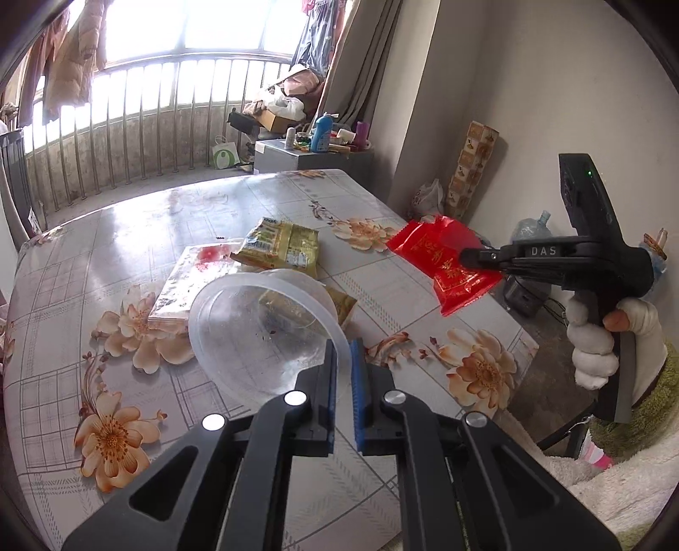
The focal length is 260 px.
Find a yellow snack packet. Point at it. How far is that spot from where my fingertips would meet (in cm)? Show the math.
Where the fingertips would meet: at (339, 353), depth ≈ 13.1 cm
Yellow snack packet: at (276, 243), depth ≈ 28.8 cm
Ahead = object depth − fingertip depth = 28.8 − 13.1 = 15.7 cm
Right of the fingertips ≈ -7.1 cm
Down from the fingertips ≈ -8.2 cm
Distance = √(ahead² + right² + down²) = √(15.7² + (-7.1)² + (-8.2)²) = 19.1 cm
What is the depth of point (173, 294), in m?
0.222
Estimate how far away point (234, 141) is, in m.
1.921
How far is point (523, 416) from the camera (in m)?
0.671
